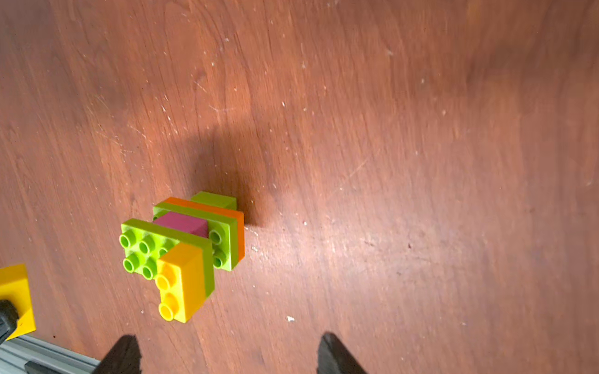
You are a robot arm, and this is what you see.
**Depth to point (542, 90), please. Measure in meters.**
0.157 m

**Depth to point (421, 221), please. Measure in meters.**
0.189 m

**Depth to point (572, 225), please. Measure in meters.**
0.170 m

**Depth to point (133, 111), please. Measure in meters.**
0.230 m

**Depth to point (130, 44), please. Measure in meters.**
0.213 m

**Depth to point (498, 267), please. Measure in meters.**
0.185 m

